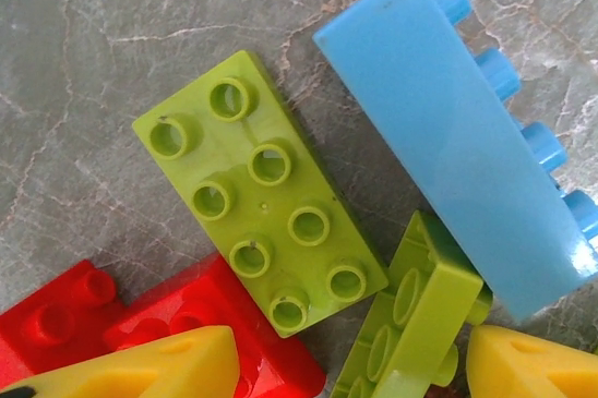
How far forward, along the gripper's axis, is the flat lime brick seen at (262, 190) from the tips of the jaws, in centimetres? 1.7 centimetres
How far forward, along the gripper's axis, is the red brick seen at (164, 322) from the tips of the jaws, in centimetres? 0.7 centimetres
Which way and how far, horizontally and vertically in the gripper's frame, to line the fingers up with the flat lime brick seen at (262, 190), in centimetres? 2.0 centimetres left, then 2.9 centimetres up
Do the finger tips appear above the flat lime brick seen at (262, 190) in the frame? no
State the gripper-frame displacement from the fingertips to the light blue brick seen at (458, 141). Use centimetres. 1.8 centimetres right, then 4.8 centimetres up, then 0.2 centimetres back
